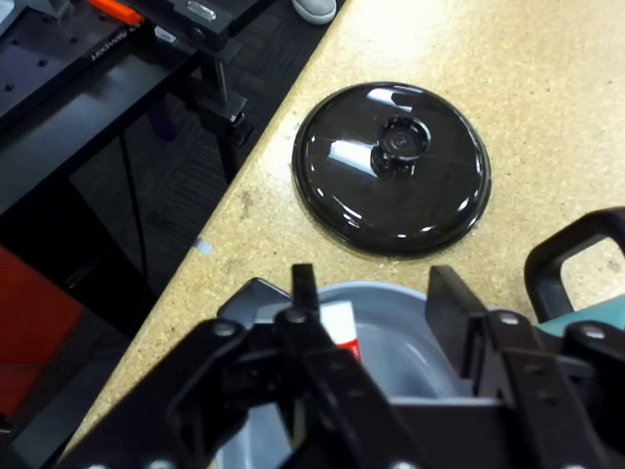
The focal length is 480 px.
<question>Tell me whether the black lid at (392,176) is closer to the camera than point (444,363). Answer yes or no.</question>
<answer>No</answer>
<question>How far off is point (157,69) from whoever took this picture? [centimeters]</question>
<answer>Roughly 30.0 centimeters</answer>
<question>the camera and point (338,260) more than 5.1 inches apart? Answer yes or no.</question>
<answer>Yes</answer>
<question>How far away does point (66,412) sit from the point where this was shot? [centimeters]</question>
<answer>Roughly 84.8 centimeters</answer>
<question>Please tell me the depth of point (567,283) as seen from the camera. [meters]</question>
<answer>Roughly 0.286 meters</answer>
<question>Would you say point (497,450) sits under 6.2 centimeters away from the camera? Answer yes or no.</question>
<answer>No</answer>
